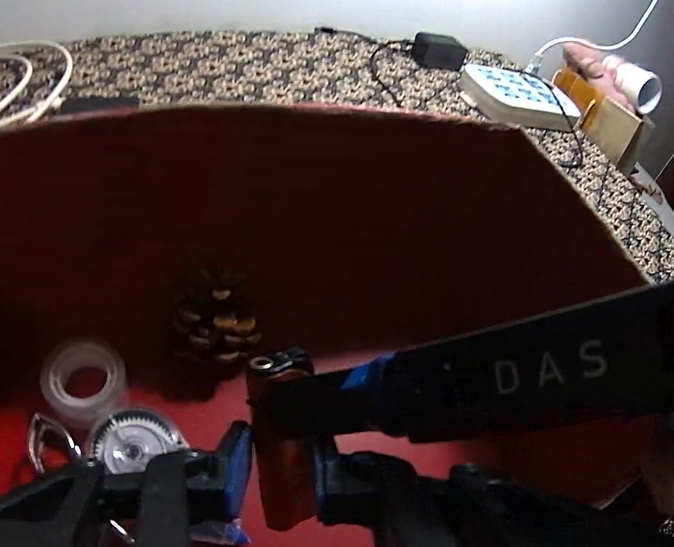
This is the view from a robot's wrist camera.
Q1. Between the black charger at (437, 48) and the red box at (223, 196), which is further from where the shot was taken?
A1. black charger

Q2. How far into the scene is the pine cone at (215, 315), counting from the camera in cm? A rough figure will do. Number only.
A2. 21

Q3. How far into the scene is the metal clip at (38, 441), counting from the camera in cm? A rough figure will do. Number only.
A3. 17

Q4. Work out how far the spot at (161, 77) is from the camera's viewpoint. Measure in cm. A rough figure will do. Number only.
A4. 41

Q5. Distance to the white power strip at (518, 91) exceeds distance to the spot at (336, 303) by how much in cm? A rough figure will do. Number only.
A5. 25

